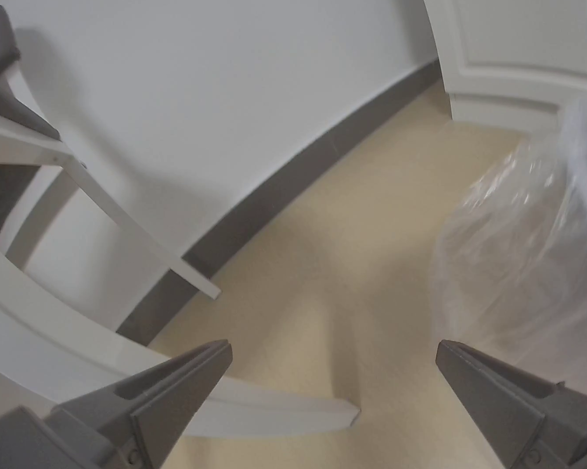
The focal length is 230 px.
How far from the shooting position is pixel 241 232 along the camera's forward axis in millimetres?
548

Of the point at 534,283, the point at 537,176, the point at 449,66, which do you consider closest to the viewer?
the point at 534,283

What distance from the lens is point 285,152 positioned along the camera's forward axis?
527 mm

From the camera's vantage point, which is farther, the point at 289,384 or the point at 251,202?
the point at 251,202

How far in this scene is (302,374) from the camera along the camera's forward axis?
11.38 inches

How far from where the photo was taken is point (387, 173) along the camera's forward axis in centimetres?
46.8

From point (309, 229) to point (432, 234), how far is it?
24.8cm

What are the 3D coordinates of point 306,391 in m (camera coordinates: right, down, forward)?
(0.011, 0.212, 0.270)

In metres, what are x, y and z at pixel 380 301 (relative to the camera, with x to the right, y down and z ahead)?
(0.122, 0.096, 0.300)

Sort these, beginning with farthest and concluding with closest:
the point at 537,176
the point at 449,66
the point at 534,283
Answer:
the point at 449,66 > the point at 537,176 > the point at 534,283

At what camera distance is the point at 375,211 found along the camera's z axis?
418 mm

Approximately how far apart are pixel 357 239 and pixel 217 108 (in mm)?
376

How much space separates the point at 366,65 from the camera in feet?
1.71

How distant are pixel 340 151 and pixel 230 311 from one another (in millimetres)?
483

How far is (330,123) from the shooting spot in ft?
1.80

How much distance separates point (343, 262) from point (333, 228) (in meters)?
0.09

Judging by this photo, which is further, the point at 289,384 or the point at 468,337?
the point at 289,384

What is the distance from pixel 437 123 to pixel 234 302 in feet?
2.21

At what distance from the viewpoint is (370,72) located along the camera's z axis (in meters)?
0.54

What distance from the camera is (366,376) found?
24.4 centimetres

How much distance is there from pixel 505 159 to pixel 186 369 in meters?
0.55

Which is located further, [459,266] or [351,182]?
[351,182]

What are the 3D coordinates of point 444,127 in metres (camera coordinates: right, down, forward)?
(0.384, -0.284, 0.473)
